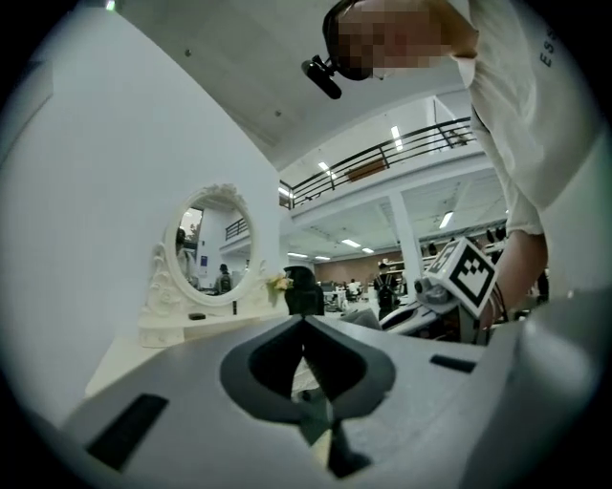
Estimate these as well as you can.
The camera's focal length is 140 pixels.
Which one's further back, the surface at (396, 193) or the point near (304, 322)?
the surface at (396, 193)
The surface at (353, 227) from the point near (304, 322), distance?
~454 cm
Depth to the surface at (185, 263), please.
~59 cm
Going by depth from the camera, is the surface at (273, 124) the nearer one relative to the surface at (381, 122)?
no
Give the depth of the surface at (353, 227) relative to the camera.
~433 cm
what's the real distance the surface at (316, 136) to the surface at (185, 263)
~445 cm
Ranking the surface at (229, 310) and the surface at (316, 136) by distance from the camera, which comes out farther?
the surface at (316, 136)
